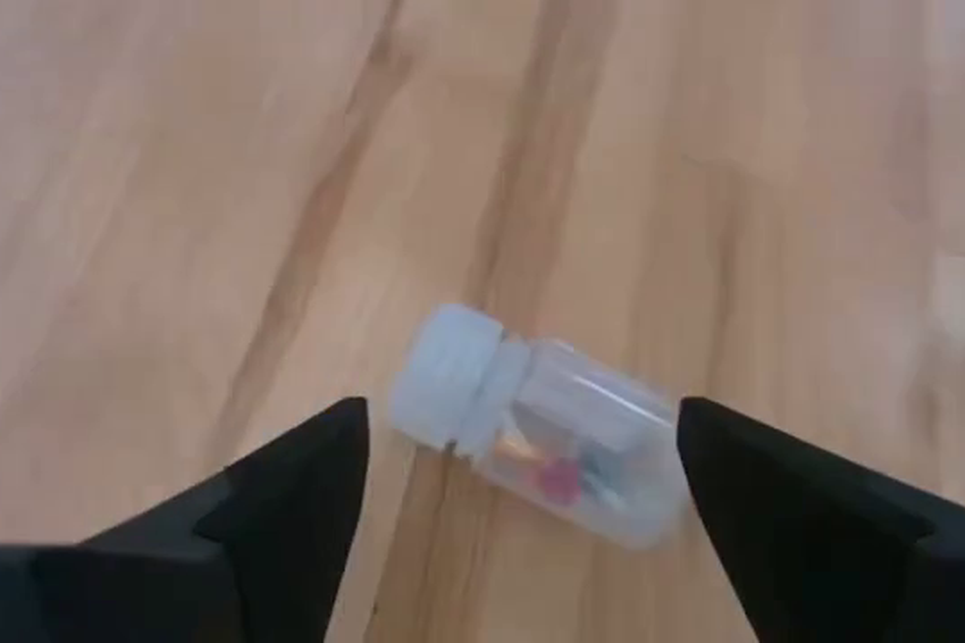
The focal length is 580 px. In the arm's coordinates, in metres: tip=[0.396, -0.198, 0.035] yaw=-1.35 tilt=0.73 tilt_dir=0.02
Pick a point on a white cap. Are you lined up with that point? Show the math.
White cap: pixel (449, 372)
Spot straight below the gripper: (486, 452)
Error right in the image ~ -0.009 m
Error up in the image ~ 0.017 m
Image right, in the arm's axes = (cos(yaw), sin(yaw)) = (cos(-1.35), sin(-1.35)) = (0.219, -0.976)
Image up, in the arm's axes = (-sin(yaw), cos(yaw)) = (0.976, 0.219)
Move = error right * image right + error up * image up = -0.009 * (0.219, -0.976) + 0.017 * (0.976, 0.219) = (0.015, 0.013) m
Goal = tip + move = (0.396, -0.198) + (0.015, 0.013) = (0.411, -0.185) m
Distance to move = sqrt(0.015**2 + 0.013**2) = 0.01985 m
Lined up (within 0.02 m)? 0.01985 < 0.02, so yes
